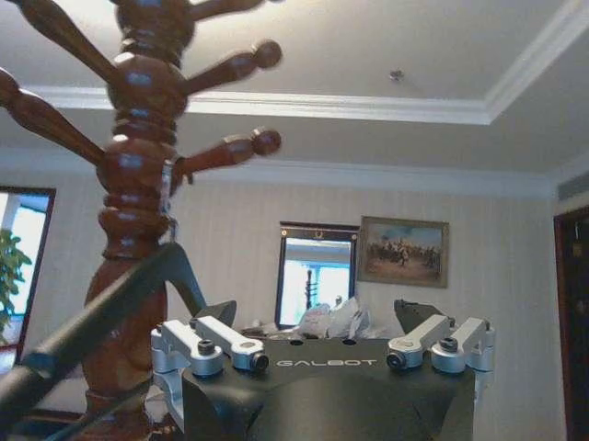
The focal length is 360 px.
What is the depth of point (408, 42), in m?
1.989
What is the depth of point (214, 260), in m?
3.479
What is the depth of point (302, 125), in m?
2.799
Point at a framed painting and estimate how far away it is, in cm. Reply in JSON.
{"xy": [403, 252], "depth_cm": 340.0}
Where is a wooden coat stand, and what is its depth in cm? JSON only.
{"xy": [142, 170], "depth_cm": 36.6}
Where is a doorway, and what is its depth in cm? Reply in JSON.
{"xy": [571, 225], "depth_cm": 323.0}
